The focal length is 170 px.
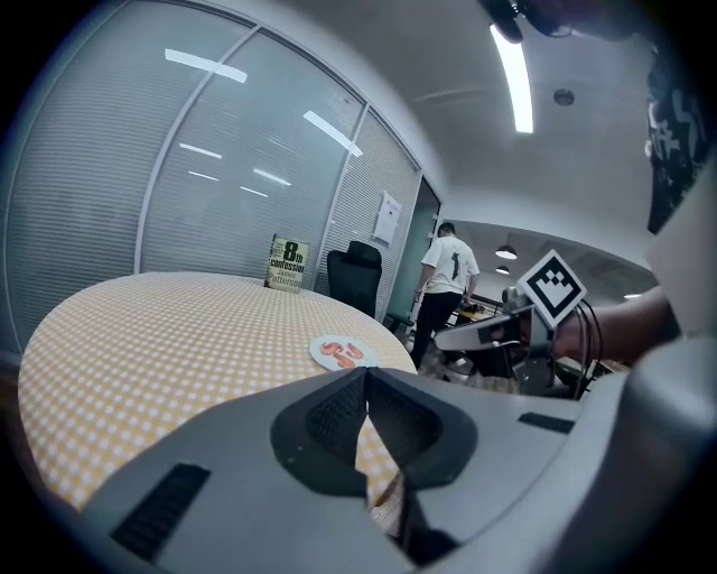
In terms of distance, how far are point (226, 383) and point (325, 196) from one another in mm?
1220

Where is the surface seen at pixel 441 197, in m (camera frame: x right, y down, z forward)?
(1.332, -1.474, 2.457)

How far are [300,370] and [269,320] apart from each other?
0.219m

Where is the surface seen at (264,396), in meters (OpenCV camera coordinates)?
(-0.046, 0.052, 0.066)

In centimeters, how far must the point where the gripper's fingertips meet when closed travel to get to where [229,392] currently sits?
21.9

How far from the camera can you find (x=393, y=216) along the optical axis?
171.7 centimetres

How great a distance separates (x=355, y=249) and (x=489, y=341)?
109.5cm

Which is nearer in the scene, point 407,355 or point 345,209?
point 407,355

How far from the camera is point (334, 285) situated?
115.4cm

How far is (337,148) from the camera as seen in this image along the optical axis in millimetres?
1048

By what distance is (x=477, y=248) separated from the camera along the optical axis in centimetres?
385.0

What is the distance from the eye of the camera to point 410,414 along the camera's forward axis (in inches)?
2.58

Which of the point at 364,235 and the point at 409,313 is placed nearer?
the point at 364,235

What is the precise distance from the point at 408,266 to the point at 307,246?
225.7 centimetres

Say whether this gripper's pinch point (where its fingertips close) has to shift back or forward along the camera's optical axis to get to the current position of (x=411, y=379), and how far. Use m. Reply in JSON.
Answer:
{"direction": "back", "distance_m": 0.024}

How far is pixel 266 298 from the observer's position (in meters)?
0.588

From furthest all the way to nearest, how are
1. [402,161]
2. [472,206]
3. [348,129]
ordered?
[472,206], [402,161], [348,129]

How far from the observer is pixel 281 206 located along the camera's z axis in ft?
3.049

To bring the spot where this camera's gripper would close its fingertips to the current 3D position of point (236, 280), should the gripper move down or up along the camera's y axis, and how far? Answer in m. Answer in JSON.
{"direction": "up", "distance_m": 0.082}

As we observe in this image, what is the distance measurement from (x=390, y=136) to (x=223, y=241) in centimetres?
175.6

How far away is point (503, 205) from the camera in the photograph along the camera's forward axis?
2034 mm

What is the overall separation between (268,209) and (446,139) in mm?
3071

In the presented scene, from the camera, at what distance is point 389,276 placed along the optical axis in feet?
6.508

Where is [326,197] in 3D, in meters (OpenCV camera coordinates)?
(-0.250, -0.643, 1.126)

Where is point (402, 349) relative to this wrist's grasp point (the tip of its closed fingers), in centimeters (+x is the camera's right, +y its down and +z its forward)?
(11.4, 13.0, 36.3)

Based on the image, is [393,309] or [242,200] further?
[393,309]

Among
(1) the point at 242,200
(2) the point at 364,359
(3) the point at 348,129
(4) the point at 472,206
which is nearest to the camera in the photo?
(2) the point at 364,359
